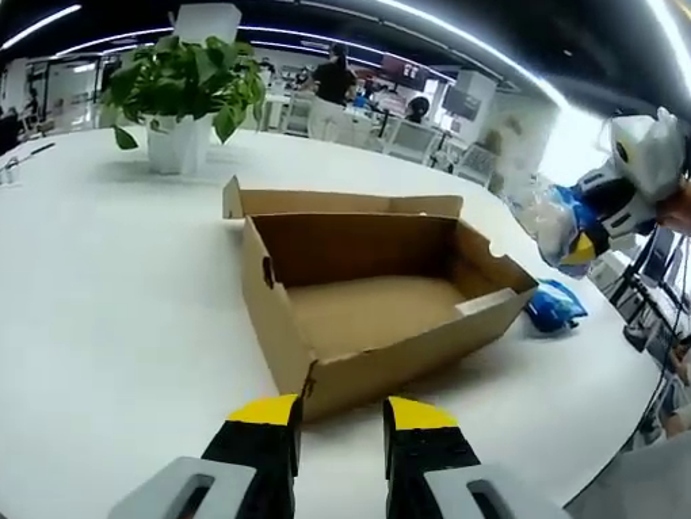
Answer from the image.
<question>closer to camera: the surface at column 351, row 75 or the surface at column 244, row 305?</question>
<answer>surface at column 244, row 305</answer>
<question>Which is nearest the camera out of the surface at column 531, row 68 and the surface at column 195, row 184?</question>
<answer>surface at column 195, row 184</answer>
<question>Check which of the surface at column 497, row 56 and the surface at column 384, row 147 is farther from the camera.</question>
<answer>surface at column 497, row 56</answer>
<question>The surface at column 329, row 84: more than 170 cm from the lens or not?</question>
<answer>yes</answer>
